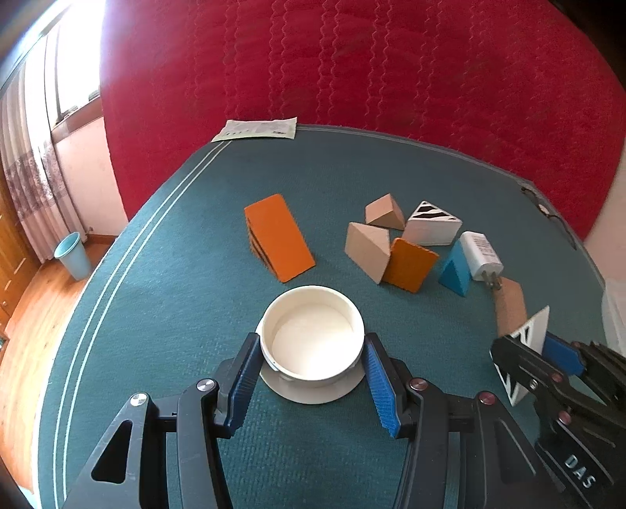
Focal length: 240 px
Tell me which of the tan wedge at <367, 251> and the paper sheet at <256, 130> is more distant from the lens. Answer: the paper sheet
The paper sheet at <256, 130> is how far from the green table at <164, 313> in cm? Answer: 36.0 centimeters
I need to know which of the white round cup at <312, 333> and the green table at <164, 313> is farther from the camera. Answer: the green table
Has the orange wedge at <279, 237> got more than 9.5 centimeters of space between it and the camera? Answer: yep
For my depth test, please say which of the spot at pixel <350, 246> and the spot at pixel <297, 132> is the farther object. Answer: the spot at pixel <297, 132>
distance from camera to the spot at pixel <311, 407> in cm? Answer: 11.4 centimeters
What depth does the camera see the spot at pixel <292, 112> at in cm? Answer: 41.7 centimeters
